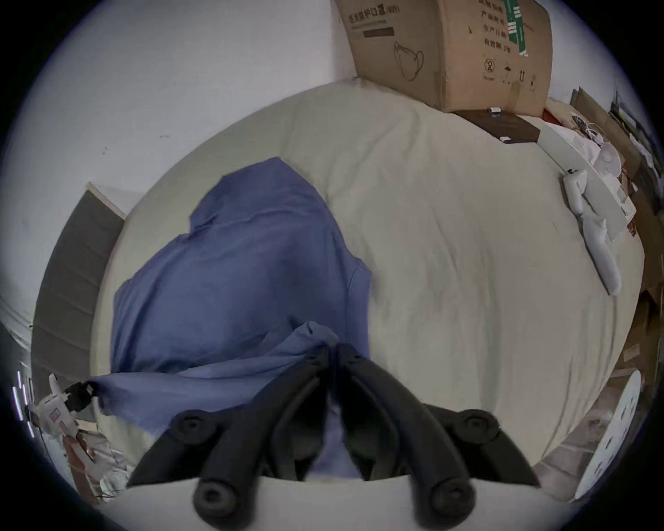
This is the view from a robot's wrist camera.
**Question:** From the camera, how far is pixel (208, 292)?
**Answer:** 21.5cm

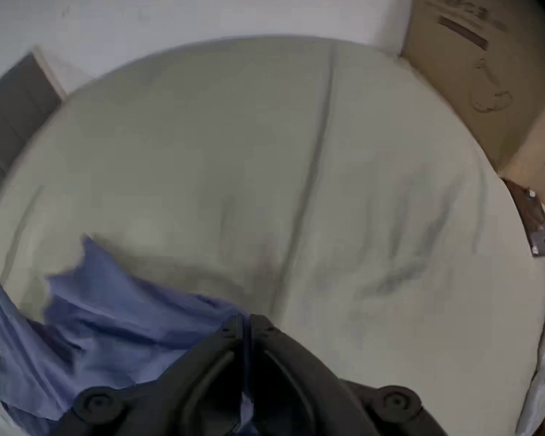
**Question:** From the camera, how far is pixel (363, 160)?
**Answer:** 23.1cm

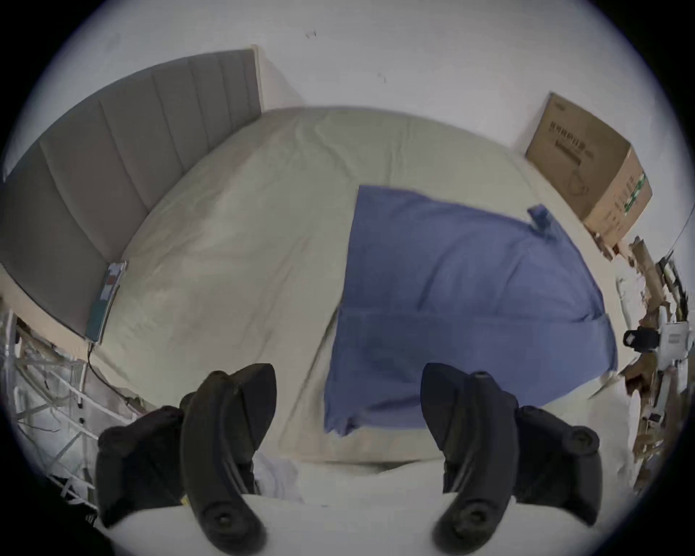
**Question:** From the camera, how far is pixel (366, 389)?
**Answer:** 18.2cm

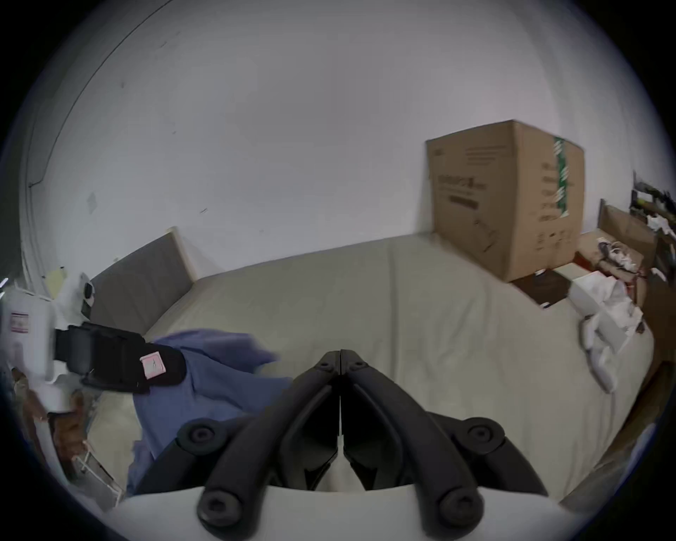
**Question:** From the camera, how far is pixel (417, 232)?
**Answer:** 104.0cm

